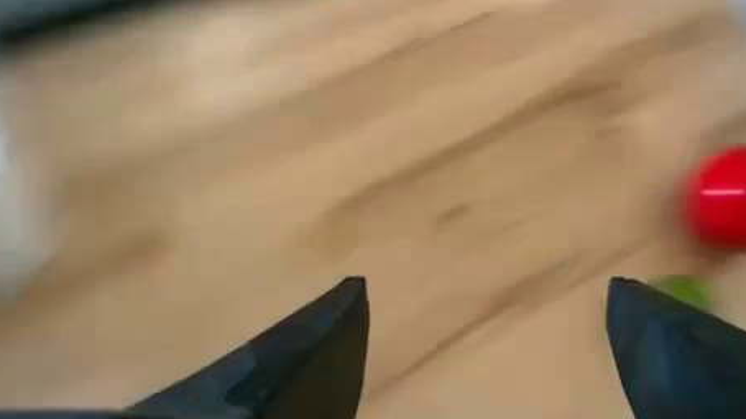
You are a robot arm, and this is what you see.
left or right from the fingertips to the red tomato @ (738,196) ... right
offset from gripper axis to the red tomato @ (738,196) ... right: 0.17 m, down: 0.05 m
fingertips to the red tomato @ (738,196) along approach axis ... 0.21 m
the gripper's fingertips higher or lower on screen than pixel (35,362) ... higher
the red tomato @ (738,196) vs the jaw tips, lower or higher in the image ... higher
